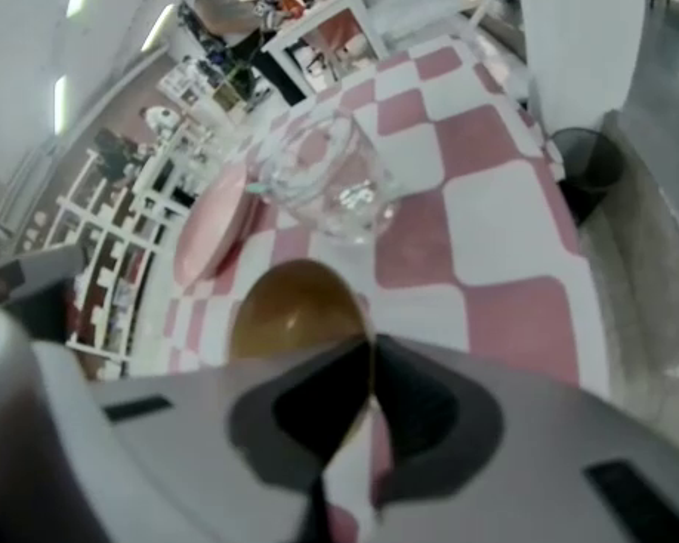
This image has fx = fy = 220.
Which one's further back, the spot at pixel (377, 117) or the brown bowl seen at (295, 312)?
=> The spot at pixel (377, 117).
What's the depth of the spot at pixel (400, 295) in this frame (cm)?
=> About 15.8 centimetres.
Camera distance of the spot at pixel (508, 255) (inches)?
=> About 4.7 inches.
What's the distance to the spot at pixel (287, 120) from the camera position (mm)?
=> About 387 millimetres.
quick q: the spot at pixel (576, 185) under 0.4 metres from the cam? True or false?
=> False.
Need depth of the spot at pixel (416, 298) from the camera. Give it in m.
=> About 0.151 metres.
